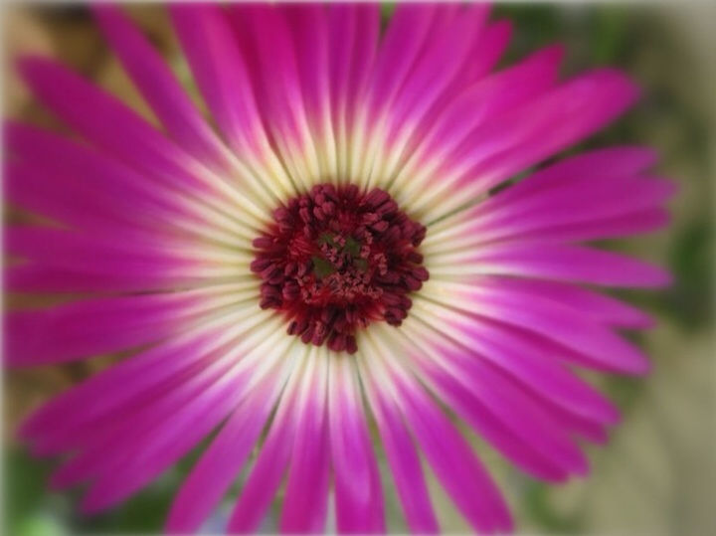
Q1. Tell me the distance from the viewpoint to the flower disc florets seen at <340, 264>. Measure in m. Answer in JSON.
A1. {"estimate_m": 0.062}

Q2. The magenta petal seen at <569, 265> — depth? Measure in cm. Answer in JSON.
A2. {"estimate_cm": 6.2}

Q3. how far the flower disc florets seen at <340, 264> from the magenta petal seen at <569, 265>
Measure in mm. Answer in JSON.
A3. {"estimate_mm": 13}

